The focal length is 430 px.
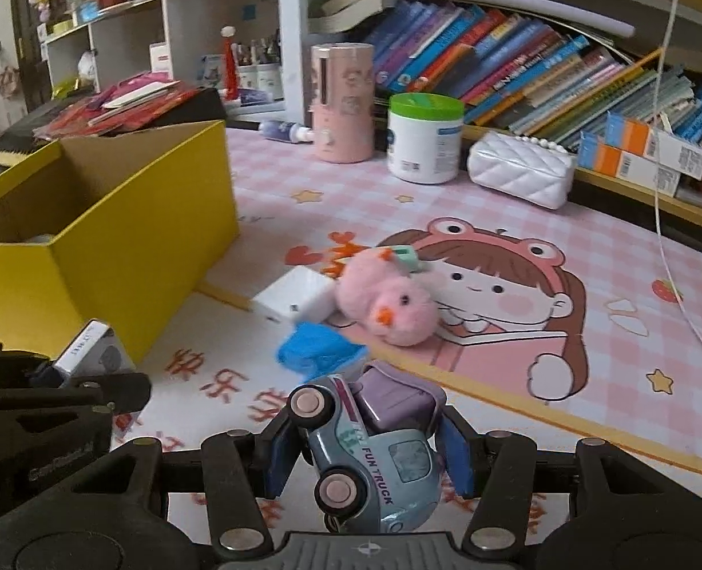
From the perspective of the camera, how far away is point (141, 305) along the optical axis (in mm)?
277

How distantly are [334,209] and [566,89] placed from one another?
37.2 centimetres

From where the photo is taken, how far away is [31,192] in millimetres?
367

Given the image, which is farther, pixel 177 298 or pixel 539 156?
pixel 539 156

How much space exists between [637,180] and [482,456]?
530 millimetres

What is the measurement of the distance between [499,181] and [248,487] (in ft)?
1.548

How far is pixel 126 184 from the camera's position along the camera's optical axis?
243mm

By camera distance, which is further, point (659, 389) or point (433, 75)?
point (433, 75)

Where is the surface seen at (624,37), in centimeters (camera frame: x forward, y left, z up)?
(41.0, -35.6, 33.9)

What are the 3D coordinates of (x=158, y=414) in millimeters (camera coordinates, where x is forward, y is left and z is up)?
(244, 124, -81)

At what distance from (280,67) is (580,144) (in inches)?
24.86

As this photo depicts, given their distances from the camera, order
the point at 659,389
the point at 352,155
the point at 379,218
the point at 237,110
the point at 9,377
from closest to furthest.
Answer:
the point at 9,377 < the point at 659,389 < the point at 379,218 < the point at 352,155 < the point at 237,110

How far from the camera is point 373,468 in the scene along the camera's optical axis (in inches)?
4.12

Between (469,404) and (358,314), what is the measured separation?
95mm

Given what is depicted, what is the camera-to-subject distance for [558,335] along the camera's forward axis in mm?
298

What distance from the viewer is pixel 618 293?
0.341m

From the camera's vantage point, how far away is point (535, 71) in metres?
0.502

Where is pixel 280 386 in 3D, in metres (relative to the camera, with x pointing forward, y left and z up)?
(0.265, 0.045, -0.064)

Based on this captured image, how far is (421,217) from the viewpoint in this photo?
0.442 metres

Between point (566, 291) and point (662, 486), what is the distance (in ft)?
1.028

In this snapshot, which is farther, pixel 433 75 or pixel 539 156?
pixel 433 75

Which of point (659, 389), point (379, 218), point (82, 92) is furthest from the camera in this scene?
point (82, 92)

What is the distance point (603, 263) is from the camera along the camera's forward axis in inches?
14.91
